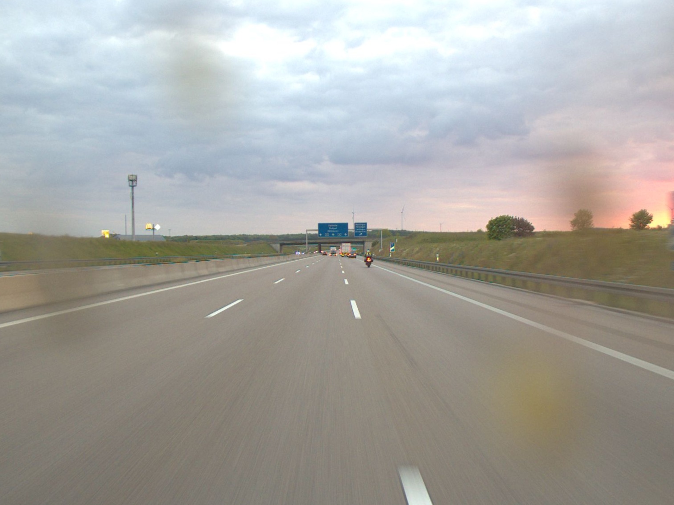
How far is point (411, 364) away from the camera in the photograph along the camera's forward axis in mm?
9876

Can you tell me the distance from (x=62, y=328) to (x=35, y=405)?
732 cm

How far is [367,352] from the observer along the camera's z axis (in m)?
11.1

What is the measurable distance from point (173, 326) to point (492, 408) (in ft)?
28.9

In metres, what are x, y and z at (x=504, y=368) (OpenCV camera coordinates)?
(2.25, 1.48, 9.63)

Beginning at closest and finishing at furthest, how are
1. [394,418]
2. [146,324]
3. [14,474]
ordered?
[14,474] < [394,418] < [146,324]

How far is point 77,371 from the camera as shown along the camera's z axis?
30.2ft

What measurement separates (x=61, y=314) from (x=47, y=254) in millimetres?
63867

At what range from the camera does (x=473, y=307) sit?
2039 centimetres

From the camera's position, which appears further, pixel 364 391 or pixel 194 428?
pixel 364 391

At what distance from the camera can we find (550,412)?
700cm

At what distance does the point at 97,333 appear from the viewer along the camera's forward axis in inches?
525

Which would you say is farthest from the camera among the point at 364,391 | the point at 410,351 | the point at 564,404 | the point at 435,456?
the point at 410,351

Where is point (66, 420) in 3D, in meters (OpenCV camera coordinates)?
(-2.46, 1.45, 6.61)

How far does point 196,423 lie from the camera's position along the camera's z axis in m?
6.49

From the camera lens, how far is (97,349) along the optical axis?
36.8 feet

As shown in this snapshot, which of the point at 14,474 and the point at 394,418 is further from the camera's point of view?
the point at 394,418

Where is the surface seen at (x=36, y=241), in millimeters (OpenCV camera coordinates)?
(-32775, -1143, 79144)

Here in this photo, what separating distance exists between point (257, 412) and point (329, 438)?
4.04 feet

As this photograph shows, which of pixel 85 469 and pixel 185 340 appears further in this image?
pixel 185 340

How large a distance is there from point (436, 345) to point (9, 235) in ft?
233

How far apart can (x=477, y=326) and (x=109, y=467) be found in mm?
11044

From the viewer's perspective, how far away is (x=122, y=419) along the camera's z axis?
6.64 m
